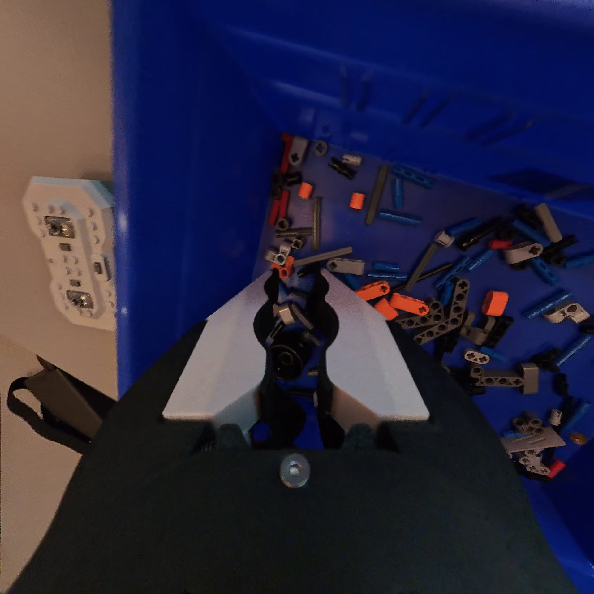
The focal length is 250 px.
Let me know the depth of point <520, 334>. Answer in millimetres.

around 158 millimetres

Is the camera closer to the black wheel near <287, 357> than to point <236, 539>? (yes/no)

no

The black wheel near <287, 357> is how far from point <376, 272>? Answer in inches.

around 3 inches

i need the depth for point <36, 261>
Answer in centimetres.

around 21 centimetres

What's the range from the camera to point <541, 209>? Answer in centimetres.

around 13 centimetres

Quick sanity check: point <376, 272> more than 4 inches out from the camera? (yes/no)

yes

